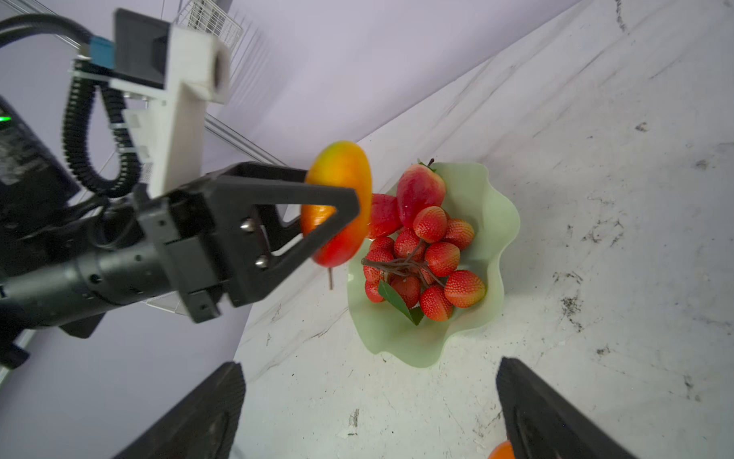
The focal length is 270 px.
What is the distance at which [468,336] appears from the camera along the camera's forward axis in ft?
0.956

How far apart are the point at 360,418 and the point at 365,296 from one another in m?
0.141

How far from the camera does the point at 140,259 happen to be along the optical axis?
0.152m

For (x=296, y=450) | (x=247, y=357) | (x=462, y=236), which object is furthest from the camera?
(x=247, y=357)

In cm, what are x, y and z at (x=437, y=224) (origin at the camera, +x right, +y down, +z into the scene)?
(7.5, -0.6, 29.0)

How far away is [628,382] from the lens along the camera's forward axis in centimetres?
19.5

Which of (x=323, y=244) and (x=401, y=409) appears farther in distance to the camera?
(x=401, y=409)

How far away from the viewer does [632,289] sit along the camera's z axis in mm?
212

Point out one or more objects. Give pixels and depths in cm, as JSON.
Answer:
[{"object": "strawberry", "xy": [431, 224], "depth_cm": 29.0}, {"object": "red-yellow oblong fruit", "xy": [340, 180], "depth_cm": 17.2}]

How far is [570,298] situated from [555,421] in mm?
214

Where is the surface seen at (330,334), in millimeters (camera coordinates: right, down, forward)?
(-62, 165, 467)

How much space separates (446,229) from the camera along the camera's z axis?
0.301 meters

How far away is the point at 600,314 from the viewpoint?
21.9 centimetres

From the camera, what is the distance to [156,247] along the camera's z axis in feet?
0.424

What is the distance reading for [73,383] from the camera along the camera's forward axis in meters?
0.585

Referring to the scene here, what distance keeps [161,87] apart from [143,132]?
28 mm

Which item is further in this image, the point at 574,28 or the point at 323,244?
the point at 574,28

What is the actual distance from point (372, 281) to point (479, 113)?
11.46 inches
